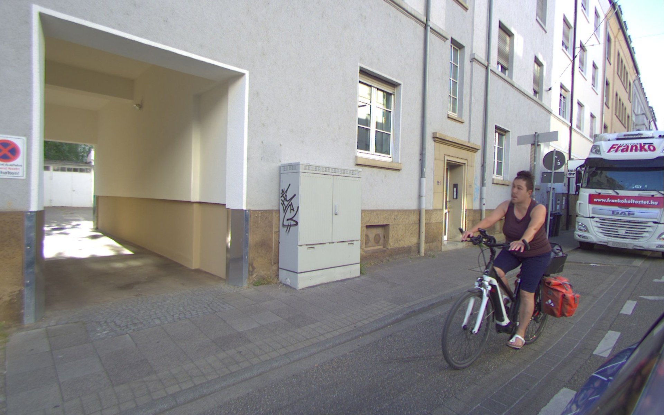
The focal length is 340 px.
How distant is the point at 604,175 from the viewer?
10.6 meters

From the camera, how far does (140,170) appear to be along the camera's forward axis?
8504 millimetres

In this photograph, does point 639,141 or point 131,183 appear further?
point 639,141

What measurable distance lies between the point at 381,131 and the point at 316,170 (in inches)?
134

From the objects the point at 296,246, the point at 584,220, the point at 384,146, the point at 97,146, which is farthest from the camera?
the point at 97,146

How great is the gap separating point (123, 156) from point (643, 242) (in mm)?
14903

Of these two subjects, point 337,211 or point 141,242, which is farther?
point 141,242

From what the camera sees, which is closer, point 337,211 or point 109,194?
point 337,211

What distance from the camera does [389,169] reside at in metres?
7.47

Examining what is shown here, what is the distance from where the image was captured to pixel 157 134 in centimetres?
758

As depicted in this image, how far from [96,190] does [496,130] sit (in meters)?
14.2

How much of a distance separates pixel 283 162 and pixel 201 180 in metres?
1.77

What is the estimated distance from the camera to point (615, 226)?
402 inches

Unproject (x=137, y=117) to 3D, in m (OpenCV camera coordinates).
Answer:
(-4.83, -2.12, 8.71)

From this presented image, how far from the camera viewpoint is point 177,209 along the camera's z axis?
6941mm

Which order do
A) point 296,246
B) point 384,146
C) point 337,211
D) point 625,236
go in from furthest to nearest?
point 625,236 → point 384,146 → point 337,211 → point 296,246

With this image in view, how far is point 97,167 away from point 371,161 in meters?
10.7

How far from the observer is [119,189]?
1009cm

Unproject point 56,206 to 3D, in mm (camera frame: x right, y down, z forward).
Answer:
(-17693, 195, 22412)

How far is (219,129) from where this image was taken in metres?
5.66

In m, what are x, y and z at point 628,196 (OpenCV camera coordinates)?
(8.74, -0.21, 9.96)

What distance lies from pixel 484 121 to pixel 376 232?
5.85 meters

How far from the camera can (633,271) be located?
7.81 meters
